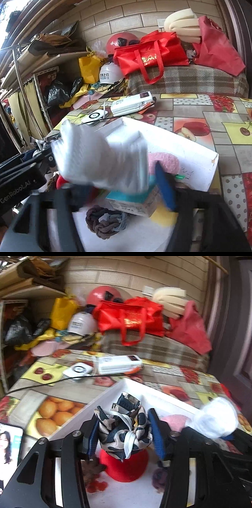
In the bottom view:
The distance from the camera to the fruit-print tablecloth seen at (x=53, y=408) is 21 centimeters.
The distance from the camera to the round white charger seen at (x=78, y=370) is 34 centimeters.
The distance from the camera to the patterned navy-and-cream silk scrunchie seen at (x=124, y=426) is 9 centimeters.
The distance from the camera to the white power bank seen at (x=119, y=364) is 39 centimeters.
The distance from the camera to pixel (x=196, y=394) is 40 centimeters.
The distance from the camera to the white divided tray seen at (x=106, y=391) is 24 centimeters.
